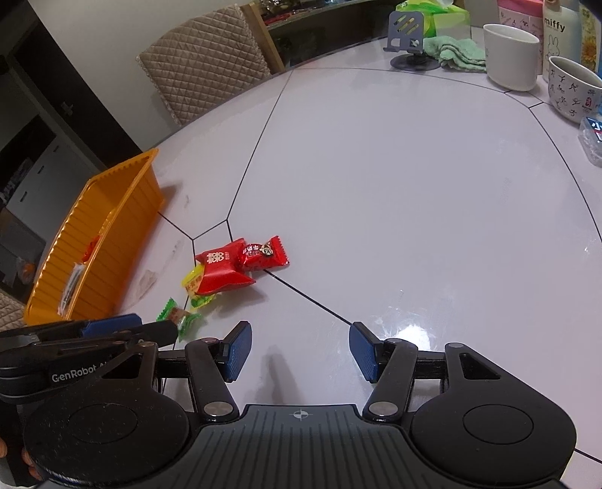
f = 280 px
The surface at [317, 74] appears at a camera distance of 41.9 centimeters.
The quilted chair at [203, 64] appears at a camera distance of 83.0 centimeters.
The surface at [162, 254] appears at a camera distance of 29.9 centimeters.
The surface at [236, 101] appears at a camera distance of 46.6 centimeters.
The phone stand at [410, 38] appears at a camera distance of 29.8 centimeters.
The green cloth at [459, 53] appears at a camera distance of 28.4 centimeters.
